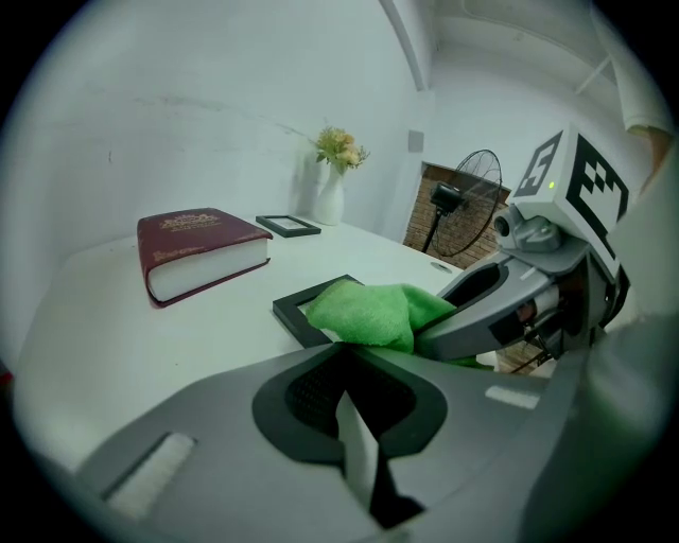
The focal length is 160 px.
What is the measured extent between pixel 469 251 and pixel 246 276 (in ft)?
6.300

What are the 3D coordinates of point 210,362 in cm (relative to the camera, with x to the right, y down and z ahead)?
(-9.4, 6.7, 8.6)

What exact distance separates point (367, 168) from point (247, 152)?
28.13 inches

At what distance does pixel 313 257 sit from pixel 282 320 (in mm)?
159

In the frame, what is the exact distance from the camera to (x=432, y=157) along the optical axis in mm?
1264

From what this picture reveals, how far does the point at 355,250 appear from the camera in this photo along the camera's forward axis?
0.363 meters

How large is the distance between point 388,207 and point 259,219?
1308 mm

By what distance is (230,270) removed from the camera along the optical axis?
0.562 ft

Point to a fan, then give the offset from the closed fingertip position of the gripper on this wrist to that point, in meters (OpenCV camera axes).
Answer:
(471, 211), offset (1.229, -0.609, 1.123)

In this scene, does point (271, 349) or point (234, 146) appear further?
point (234, 146)

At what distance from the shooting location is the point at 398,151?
3.653ft

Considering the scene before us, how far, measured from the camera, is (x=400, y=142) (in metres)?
1.082

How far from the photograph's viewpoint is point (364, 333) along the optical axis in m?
0.099

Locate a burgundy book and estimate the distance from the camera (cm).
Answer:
(195, 249), 12.7 cm

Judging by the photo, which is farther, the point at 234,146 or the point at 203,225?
the point at 234,146

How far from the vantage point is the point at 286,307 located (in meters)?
0.142

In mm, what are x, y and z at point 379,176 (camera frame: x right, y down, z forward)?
(260, -647, 1004)

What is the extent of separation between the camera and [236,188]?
0.342 meters

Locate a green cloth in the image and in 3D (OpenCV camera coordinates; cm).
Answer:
[371, 313], at (1.7, 2.4, 8.6)
